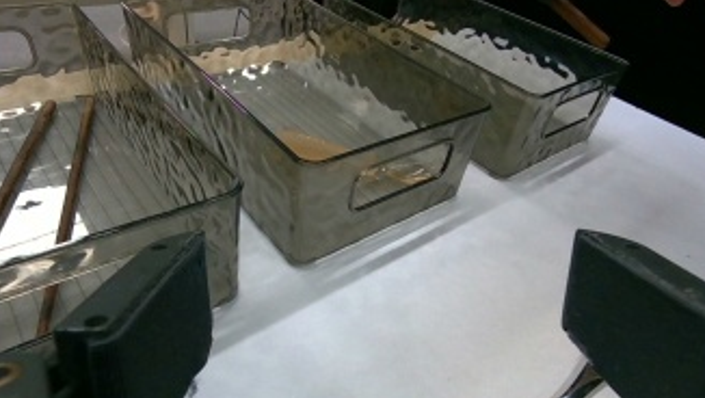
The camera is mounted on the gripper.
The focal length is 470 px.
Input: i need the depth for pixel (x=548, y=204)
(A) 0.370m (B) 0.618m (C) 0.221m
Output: (A) 0.370m
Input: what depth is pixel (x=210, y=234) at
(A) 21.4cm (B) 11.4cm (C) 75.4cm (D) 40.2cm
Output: (A) 21.4cm
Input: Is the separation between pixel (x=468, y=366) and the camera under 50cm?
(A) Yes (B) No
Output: (A) Yes
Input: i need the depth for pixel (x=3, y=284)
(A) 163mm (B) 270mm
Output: (A) 163mm
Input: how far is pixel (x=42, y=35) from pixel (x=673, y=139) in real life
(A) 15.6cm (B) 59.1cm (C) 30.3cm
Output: (B) 59.1cm
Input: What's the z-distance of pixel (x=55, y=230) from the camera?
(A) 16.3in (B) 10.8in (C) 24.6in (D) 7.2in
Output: (B) 10.8in
